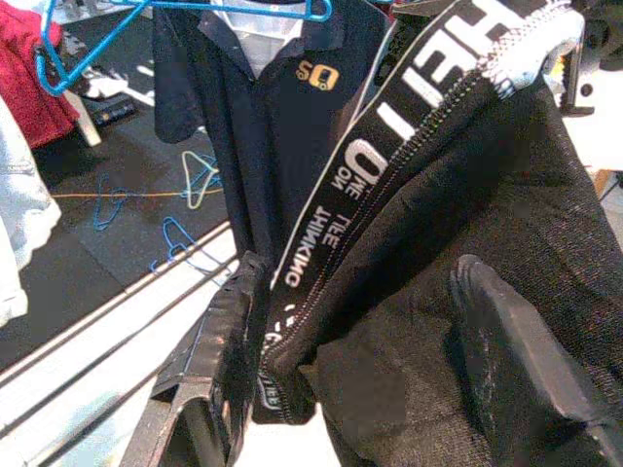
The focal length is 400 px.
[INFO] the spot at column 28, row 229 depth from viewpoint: 52.9 centimetres
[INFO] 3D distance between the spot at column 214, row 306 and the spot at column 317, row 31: 58.7 centimetres
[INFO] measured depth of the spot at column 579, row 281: 10.2 centimetres
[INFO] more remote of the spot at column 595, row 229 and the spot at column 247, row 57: the spot at column 247, row 57
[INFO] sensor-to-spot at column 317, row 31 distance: 57.9 centimetres
